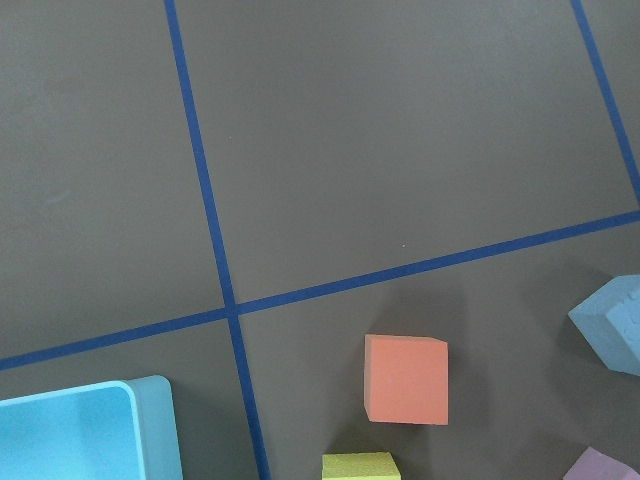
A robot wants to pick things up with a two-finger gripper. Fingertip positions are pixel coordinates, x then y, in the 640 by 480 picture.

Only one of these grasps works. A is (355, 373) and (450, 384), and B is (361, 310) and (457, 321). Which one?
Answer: A

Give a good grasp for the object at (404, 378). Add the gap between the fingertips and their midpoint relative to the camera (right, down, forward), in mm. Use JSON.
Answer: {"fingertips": [[354, 374], [451, 377]], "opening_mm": 81, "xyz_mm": [69, 112, 387]}

